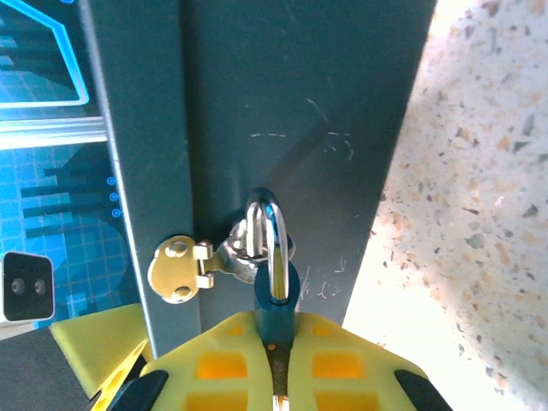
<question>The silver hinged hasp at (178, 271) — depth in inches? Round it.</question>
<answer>3 inches.</answer>
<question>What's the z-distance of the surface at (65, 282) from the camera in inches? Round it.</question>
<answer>26 inches.</answer>
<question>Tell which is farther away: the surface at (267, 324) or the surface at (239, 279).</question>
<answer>The surface at (239, 279).</answer>
